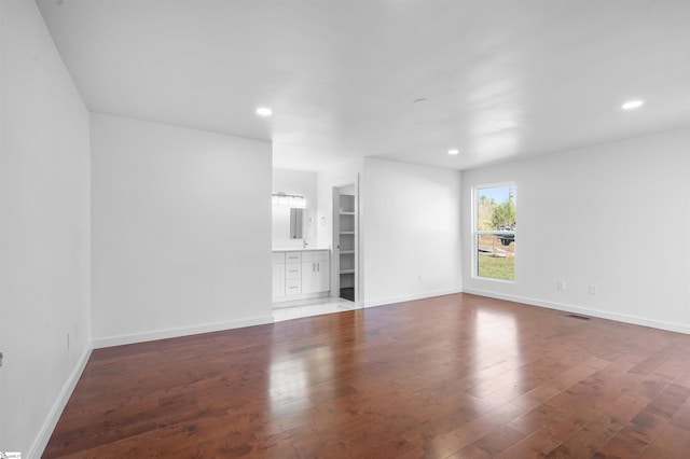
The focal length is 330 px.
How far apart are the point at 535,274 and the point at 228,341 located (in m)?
4.89

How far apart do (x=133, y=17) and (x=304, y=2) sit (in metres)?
1.01

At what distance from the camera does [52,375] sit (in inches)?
82.6

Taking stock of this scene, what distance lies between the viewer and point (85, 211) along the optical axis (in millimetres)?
3221

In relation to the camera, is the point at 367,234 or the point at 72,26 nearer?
the point at 72,26

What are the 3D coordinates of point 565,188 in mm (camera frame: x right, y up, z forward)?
(3443, 648, 5086)

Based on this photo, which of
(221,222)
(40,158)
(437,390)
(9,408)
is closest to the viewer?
(9,408)

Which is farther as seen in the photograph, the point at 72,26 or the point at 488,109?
the point at 488,109

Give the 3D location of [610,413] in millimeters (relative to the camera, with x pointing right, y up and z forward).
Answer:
(1825, -1262, 2236)

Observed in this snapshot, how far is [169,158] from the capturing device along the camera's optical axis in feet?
12.5

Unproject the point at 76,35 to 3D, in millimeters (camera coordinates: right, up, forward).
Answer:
(-1697, 1228, 2055)

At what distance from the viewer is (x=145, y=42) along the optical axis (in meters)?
2.13

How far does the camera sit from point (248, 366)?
9.91 ft

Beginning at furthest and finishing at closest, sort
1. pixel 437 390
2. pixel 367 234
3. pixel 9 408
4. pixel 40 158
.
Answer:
pixel 367 234 > pixel 437 390 > pixel 40 158 > pixel 9 408

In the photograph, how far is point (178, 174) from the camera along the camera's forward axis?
386cm

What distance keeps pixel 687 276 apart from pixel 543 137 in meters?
2.39

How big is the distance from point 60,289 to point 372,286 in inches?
158

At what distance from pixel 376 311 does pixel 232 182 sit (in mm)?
2831

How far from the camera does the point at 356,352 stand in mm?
3357

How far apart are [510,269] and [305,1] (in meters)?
5.61

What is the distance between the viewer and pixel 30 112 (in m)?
1.78

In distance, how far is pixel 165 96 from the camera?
9.82ft

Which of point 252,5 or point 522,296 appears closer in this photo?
point 252,5
